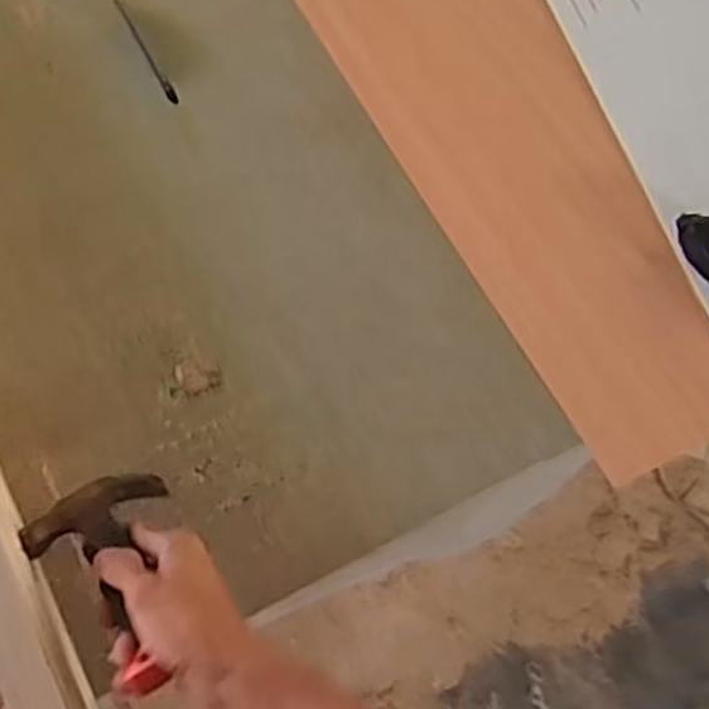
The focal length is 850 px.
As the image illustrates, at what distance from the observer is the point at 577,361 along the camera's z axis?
71.4 cm

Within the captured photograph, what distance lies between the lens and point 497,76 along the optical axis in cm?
81.6

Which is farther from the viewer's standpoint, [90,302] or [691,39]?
[691,39]

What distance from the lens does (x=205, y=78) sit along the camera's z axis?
78.3cm

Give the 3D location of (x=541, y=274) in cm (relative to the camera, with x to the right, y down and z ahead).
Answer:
(15.4, -7.0, 74.6)

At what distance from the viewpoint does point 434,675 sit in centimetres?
135.0

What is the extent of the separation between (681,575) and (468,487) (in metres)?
0.904

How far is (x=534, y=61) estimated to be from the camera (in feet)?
2.699

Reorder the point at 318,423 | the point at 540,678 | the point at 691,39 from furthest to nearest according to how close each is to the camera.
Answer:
the point at 540,678 → the point at 691,39 → the point at 318,423

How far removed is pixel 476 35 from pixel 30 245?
468mm

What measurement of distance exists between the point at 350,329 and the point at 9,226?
0.315 meters

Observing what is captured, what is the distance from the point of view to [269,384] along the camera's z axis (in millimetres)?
693

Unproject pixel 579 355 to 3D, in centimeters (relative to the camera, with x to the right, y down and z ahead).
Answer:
(17.6, -0.2, 71.7)

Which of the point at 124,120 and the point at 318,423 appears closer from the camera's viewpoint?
the point at 318,423

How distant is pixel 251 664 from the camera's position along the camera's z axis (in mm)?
490

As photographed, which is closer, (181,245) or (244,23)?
(181,245)

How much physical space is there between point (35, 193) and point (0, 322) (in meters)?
0.129

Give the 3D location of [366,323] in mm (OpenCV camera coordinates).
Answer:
(7, -28, 725)

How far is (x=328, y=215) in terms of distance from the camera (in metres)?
0.756

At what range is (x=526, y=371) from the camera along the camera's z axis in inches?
28.17

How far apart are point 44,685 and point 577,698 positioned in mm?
1044

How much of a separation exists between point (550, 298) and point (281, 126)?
283 millimetres

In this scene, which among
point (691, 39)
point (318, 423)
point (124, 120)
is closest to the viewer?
point (318, 423)
